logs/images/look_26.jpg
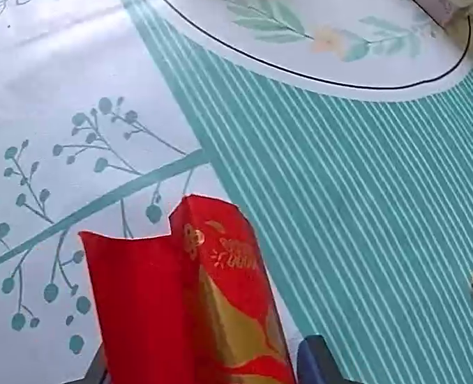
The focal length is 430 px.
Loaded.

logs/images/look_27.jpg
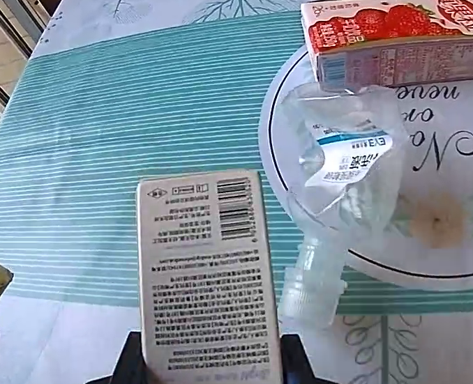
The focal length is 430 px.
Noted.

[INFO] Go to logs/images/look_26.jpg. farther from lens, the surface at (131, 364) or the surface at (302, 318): The surface at (302, 318).
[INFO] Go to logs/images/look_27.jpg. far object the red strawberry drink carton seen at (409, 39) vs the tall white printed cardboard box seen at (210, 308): The red strawberry drink carton.
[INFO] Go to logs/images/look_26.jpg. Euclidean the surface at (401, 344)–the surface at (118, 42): 143 millimeters.
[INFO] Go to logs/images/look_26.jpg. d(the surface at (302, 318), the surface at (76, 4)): 146 millimeters.
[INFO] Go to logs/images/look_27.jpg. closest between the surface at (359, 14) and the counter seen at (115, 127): The surface at (359, 14).
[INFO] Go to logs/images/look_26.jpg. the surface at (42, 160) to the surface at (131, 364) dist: 73 millimeters.
